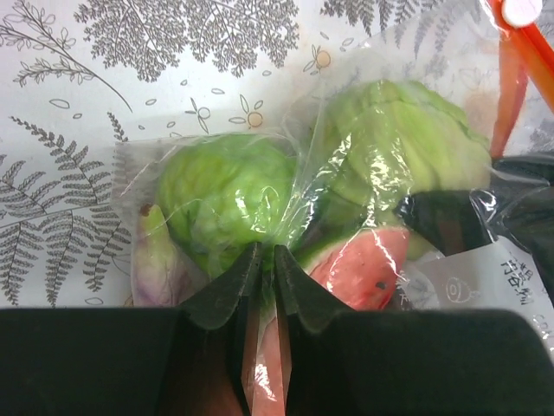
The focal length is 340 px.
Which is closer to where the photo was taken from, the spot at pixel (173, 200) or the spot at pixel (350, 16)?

Going with the spot at pixel (173, 200).

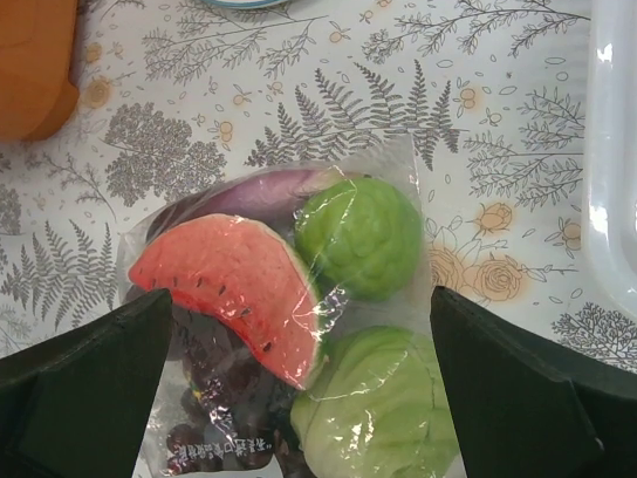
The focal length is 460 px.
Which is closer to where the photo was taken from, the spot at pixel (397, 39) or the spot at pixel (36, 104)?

Going with the spot at pixel (397, 39).

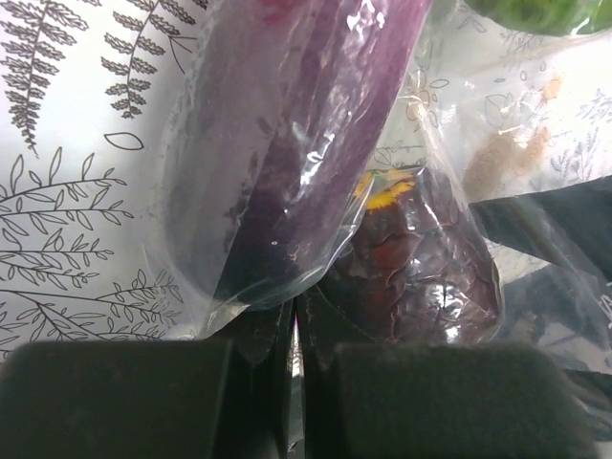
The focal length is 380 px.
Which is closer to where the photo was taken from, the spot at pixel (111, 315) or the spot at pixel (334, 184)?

Going with the spot at pixel (334, 184).

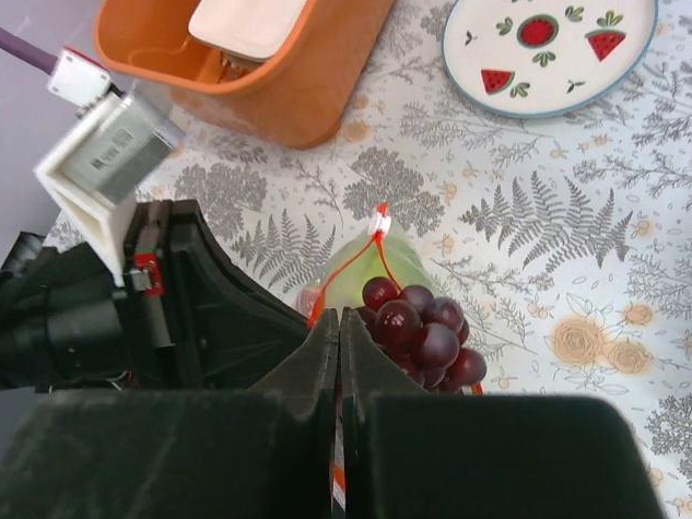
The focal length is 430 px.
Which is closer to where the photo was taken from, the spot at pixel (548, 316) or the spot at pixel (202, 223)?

Going with the spot at pixel (202, 223).

